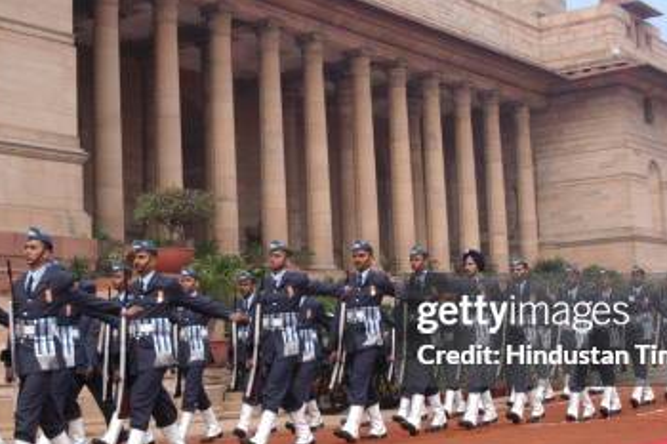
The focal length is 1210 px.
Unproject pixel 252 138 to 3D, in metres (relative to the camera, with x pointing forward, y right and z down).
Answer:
(41.13, -2.76, -2.86)

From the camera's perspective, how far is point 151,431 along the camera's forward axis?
15.2 metres

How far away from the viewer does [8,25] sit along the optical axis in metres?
22.8

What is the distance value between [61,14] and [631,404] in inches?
523

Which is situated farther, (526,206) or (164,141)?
(526,206)

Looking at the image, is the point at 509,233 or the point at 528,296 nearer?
the point at 528,296

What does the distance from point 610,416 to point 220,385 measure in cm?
652

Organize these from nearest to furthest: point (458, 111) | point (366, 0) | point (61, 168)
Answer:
point (61, 168) < point (366, 0) < point (458, 111)

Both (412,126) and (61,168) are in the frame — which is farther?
(412,126)

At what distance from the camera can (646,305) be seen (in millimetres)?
18790

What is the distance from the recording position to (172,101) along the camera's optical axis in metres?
30.6

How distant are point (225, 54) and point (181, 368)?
19.5m

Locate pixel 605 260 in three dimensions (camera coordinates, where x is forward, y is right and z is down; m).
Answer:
(45.27, 10.04, 1.41)

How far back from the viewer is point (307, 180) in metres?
36.2

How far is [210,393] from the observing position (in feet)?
63.9

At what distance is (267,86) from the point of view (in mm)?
33396

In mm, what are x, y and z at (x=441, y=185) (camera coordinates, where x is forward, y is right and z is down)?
(40924, 3619, -1222)

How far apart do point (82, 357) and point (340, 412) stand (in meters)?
7.54

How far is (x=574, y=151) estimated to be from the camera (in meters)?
46.5

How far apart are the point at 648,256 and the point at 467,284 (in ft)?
104

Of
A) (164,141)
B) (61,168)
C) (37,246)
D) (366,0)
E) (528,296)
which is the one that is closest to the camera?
(37,246)

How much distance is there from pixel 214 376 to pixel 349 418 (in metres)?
8.39

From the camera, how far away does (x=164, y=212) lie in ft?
83.6
